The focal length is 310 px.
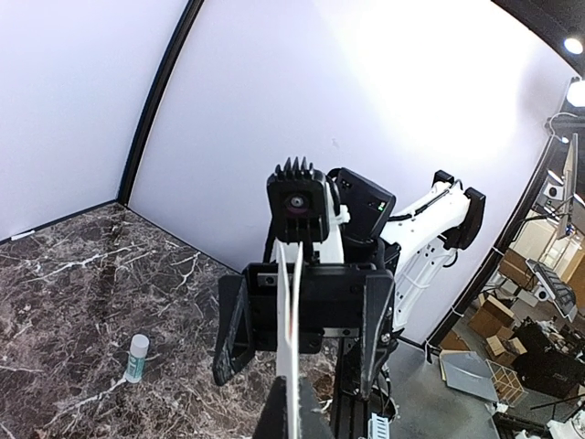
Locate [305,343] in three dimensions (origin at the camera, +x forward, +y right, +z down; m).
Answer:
(0.226, 0.016, 0.093)

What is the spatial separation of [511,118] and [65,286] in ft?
3.411

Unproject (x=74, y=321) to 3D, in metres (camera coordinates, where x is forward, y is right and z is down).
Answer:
(0.414, -0.343, 0.163)

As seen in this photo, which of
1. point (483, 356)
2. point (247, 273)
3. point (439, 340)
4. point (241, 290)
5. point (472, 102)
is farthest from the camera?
point (483, 356)

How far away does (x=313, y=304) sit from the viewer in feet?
0.730

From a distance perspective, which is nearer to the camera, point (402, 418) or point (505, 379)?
point (402, 418)

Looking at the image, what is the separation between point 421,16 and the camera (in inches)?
23.54

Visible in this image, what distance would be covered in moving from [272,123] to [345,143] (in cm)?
18.4

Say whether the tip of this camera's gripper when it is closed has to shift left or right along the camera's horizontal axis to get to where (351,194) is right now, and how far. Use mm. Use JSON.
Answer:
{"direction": "right", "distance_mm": 57}

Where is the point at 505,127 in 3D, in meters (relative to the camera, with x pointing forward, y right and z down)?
(0.621, 0.548, -0.231)

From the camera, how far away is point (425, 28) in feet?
1.986

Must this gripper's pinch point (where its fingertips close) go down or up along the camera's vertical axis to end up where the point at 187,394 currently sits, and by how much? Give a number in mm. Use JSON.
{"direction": "down", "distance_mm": 207}

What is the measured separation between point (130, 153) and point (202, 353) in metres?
0.618

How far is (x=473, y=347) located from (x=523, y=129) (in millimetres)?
2955

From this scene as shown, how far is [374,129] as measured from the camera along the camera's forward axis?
0.703 m

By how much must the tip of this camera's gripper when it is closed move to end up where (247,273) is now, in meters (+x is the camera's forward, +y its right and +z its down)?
(0.145, -0.031, -0.014)

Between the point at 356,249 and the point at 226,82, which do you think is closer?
the point at 356,249

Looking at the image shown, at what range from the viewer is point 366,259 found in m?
0.313

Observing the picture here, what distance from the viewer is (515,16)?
532mm

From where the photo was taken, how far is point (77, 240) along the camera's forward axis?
58.5cm

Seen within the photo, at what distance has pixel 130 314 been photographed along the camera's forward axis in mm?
496

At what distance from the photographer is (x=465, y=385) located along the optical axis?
0.694 m

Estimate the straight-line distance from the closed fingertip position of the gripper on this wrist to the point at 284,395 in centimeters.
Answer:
1.7

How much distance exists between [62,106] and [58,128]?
4.9 cm

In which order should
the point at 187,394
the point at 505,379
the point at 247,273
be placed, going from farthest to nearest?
the point at 505,379, the point at 187,394, the point at 247,273

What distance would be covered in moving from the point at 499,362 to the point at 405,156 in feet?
10.691

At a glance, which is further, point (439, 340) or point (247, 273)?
point (439, 340)
